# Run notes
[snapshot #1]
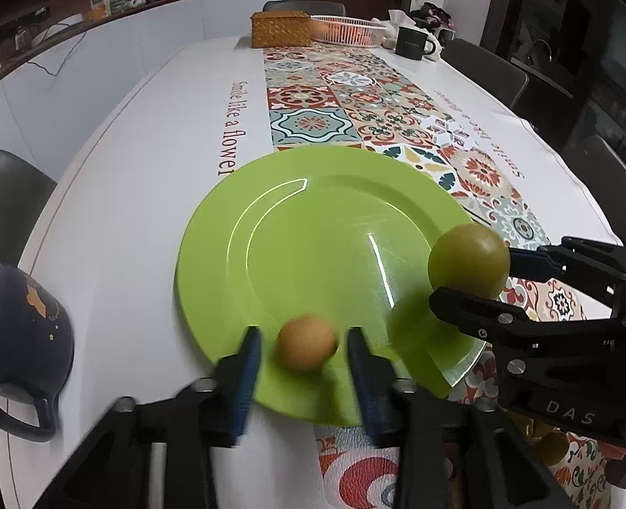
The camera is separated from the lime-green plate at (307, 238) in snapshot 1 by twenty centimetres.
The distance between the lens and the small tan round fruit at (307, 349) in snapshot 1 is twelve centimetres.
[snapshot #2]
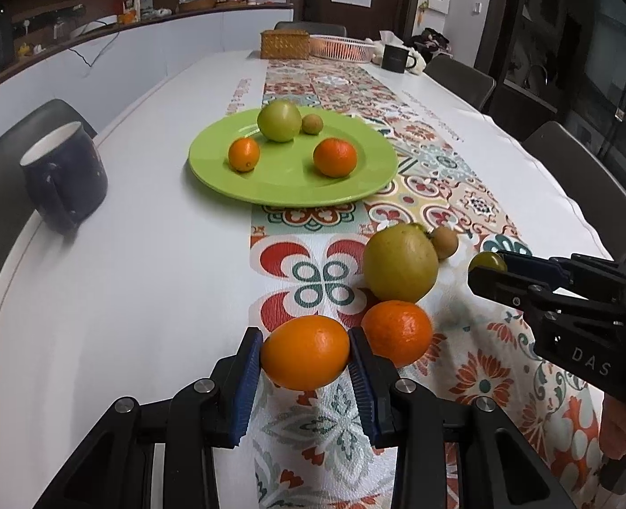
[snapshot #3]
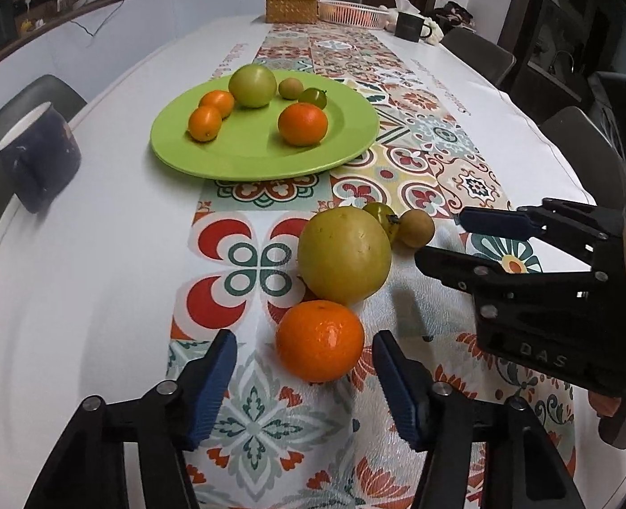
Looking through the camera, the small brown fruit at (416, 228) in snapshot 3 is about seventeen centimetres away.
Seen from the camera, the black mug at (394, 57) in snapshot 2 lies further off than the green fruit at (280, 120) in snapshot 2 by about forty-five centimetres.
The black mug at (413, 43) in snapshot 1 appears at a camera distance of fifty-eight centimetres.
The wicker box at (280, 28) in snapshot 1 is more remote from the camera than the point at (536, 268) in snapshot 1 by forty-one centimetres.
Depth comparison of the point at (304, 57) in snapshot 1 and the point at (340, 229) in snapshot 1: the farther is the point at (304, 57) in snapshot 1.
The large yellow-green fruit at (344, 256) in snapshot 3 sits twelve centimetres from the camera.
